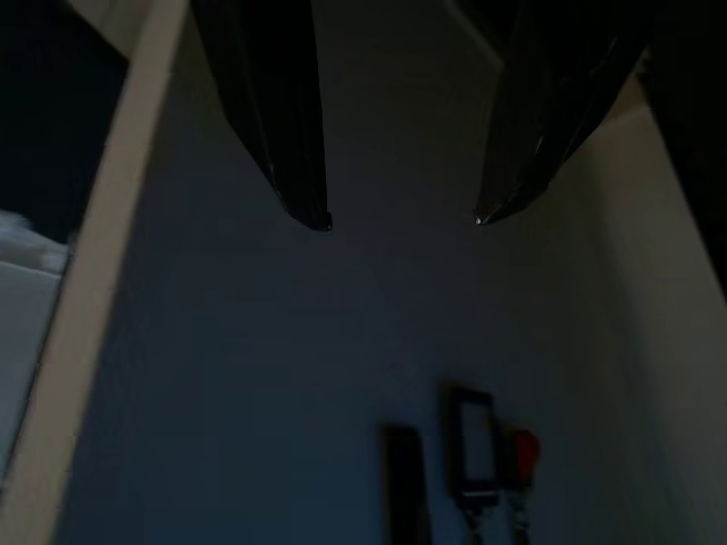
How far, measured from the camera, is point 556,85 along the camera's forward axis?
0.07 m

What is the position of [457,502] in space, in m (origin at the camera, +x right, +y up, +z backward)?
(0.074, -0.174, -0.350)

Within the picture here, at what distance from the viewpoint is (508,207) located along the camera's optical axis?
0.313ft

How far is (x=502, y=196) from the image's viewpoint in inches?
3.72

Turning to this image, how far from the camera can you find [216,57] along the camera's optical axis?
0.227 feet

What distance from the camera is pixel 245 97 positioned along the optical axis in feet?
0.23

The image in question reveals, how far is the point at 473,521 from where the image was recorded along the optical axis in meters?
0.35

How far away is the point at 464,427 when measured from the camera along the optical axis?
0.38 metres

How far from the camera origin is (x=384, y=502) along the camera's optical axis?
300 mm

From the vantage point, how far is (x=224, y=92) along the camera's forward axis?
0.240ft
